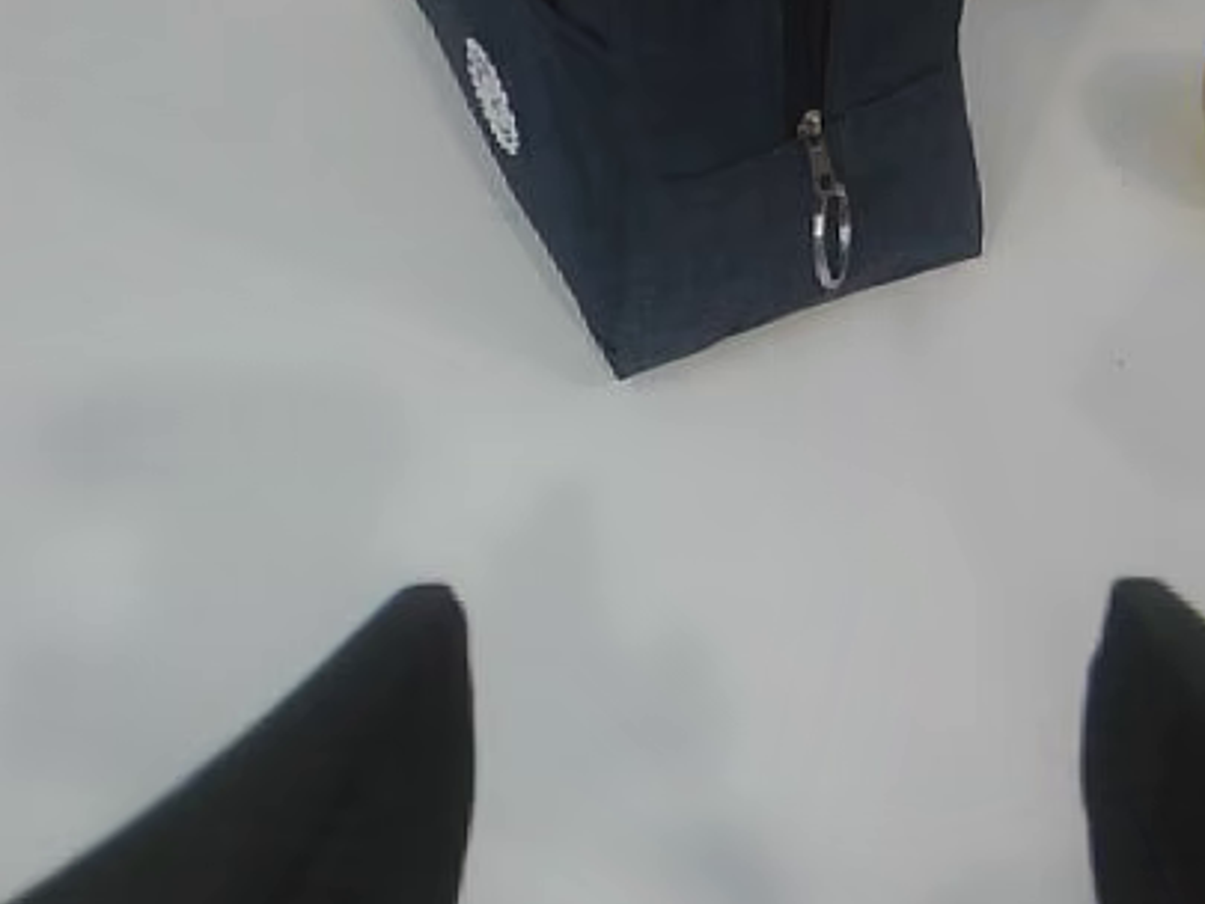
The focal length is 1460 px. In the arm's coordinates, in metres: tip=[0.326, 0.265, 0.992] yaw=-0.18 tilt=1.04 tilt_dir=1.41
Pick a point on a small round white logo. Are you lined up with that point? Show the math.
Small round white logo: pixel (489, 93)
Going straight down, the gripper lands: below the picture
Gap right in the picture ≈ -0.079 m
Gap up in the picture ≈ 0.238 m
Picture right, in the arm's axes = (cos(yaw), sin(yaw)) = (cos(-0.18), sin(-0.18)) = (0.984, -0.179)
Picture up, in the arm's axes = (-sin(yaw), cos(yaw)) = (0.179, 0.984)
Move = gap right × picture right + gap up × picture up = -0.079 × (0.984, -0.179) + 0.238 × (0.179, 0.984) = (-0.035, 0.248) m
Goal = tip + move = (0.326, 0.265) + (-0.035, 0.248) = (0.291, 0.513) m
Length of the move = √((-0.035)² + 0.248²) = 0.250 m
Lined up (within 0.02 m)? 0.250 ≥ 0.02, so no
